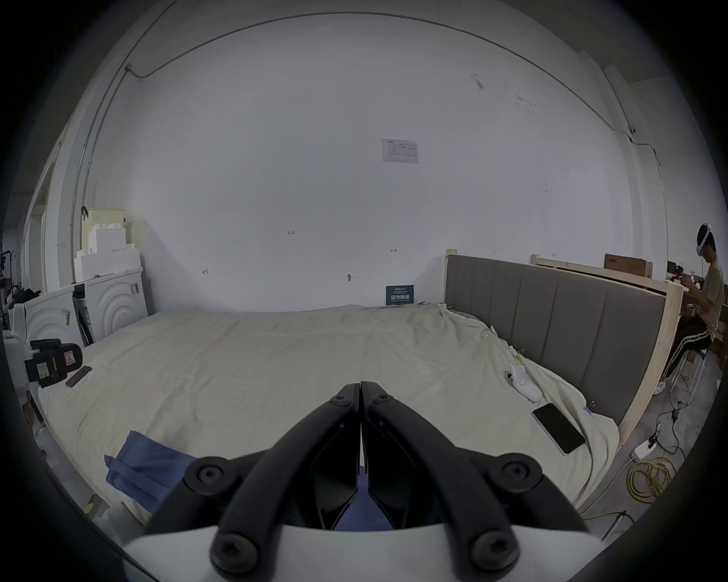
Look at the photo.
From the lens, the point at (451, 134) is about 113.0 cm away.
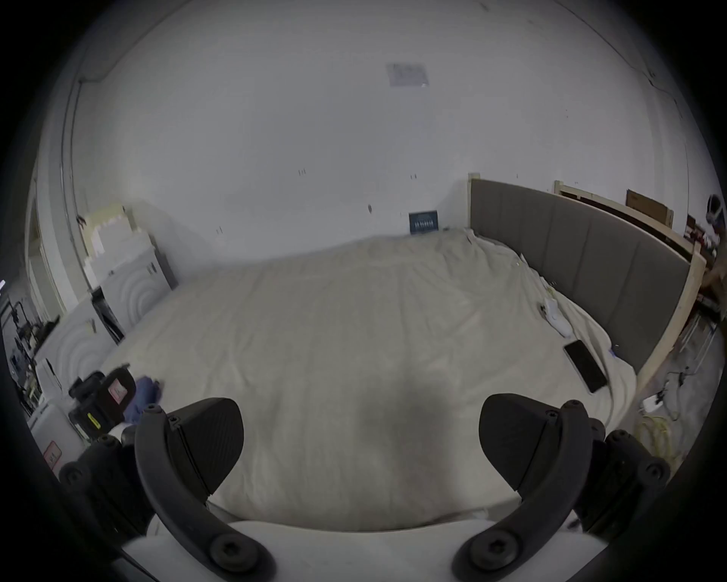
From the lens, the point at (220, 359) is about 51.8 cm away.
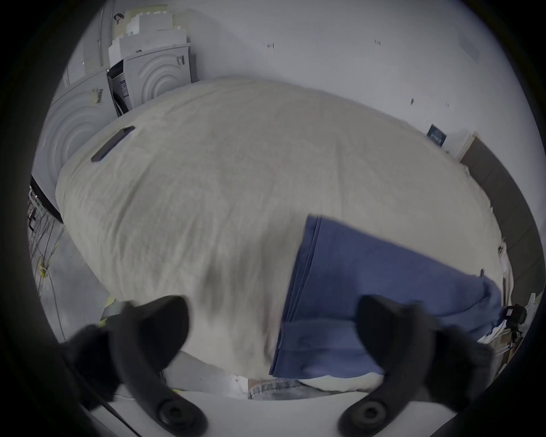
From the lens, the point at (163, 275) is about 14.1 cm away.
